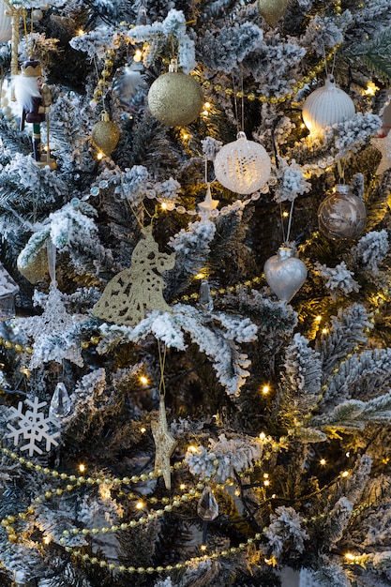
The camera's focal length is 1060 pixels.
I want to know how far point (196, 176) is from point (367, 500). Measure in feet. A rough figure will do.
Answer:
2 feet
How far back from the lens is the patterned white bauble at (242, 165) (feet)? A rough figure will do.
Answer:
5 feet
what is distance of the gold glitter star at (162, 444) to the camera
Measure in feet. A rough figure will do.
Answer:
5 feet
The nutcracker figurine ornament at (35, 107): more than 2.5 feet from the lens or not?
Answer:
yes
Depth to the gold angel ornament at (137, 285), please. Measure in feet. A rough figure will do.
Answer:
5 feet
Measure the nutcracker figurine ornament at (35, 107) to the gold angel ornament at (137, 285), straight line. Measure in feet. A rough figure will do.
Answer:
1 foot
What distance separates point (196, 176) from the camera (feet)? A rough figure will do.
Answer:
5 feet
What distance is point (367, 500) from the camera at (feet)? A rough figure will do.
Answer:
5 feet
